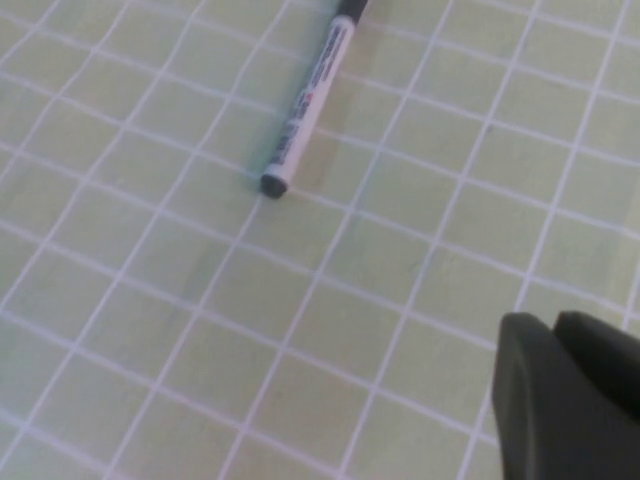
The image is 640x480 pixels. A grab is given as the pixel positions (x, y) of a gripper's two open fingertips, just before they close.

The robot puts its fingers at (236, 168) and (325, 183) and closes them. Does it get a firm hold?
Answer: Yes

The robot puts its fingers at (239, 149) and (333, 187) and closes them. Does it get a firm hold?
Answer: Yes

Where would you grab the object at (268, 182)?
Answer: [[253, 143], [326, 167]]

